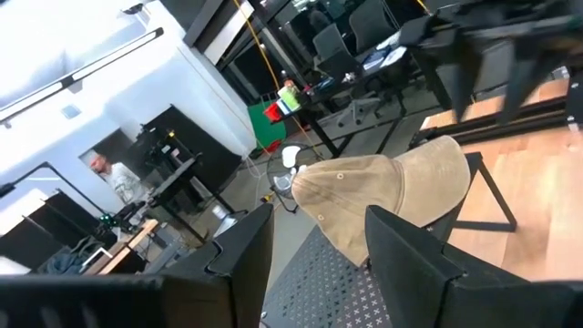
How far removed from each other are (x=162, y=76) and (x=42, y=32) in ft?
4.008

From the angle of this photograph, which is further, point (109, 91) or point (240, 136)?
point (240, 136)

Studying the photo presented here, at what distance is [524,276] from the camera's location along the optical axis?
0.394 meters

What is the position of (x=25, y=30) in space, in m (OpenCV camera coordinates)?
(-2.726, -1.386, 2.969)

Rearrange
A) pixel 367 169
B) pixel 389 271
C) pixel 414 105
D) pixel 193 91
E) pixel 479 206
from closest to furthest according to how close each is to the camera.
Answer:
pixel 389 271 → pixel 367 169 → pixel 479 206 → pixel 414 105 → pixel 193 91

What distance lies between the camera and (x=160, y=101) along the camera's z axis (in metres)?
3.813

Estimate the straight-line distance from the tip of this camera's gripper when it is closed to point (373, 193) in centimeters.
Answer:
29.6

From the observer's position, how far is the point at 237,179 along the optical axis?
430.1cm

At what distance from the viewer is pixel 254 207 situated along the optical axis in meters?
3.138

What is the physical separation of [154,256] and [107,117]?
1.995 metres

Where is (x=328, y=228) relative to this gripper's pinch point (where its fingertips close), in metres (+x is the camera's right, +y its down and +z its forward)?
(0.036, 0.063, 0.284)

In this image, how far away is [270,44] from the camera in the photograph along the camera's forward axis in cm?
359.9

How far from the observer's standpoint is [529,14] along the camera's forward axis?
0.241 meters

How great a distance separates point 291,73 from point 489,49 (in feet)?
11.648

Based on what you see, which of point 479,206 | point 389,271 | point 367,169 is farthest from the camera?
point 479,206

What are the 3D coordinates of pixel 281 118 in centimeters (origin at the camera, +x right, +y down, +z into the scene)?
(-10.7, -42.2, 259.3)

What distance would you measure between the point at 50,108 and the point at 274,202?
2712 mm

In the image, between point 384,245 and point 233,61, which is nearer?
point 384,245

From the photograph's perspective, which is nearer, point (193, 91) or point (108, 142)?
point (108, 142)

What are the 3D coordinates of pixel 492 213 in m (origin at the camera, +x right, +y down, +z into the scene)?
(0.341, 0.080, 0.502)

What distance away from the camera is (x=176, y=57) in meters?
3.818

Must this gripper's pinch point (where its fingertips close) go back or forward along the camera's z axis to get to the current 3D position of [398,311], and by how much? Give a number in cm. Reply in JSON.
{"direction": "back", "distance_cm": 3.0}

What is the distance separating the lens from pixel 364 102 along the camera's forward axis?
3406mm

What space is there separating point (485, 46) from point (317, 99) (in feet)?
7.404

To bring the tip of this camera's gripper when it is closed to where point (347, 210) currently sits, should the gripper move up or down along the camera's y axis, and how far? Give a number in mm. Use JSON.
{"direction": "down", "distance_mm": 39}

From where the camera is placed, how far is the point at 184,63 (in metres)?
3.873

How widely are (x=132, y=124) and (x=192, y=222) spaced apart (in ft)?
4.958
